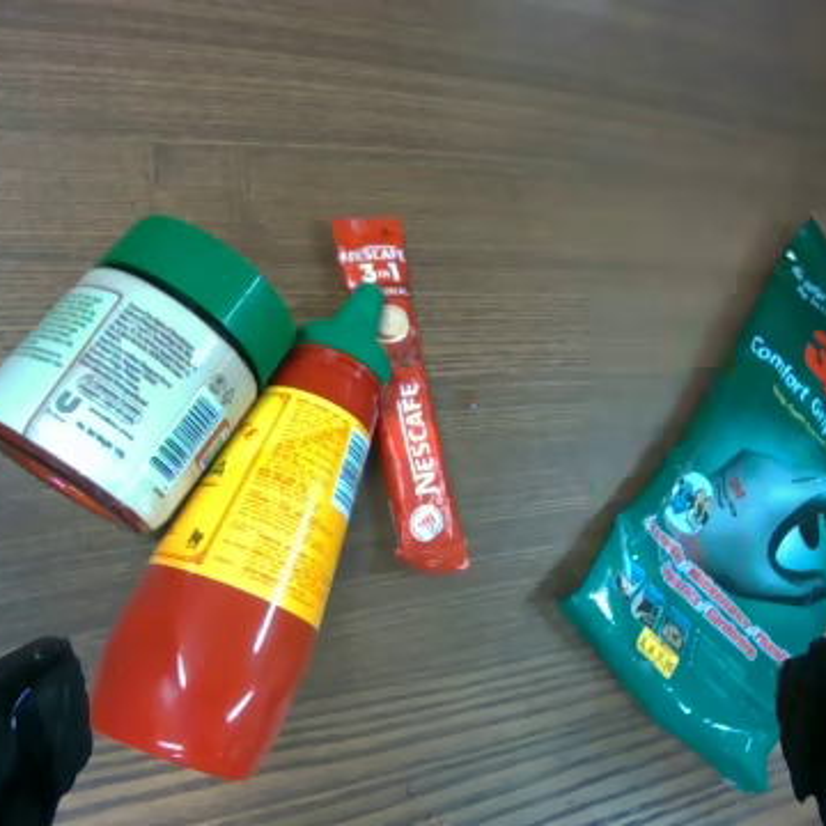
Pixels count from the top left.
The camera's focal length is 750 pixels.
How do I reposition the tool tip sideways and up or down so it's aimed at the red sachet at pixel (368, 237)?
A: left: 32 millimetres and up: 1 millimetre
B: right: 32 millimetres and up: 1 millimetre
A
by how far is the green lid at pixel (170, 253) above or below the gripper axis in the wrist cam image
up: 17 millimetres
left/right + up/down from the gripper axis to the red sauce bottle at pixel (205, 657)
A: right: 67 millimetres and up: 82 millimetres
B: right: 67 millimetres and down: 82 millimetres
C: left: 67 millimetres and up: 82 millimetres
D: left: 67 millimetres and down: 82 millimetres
D
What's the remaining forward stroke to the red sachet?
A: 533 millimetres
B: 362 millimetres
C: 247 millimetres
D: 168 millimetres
C
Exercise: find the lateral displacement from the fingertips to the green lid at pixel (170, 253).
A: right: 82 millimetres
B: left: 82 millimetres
B
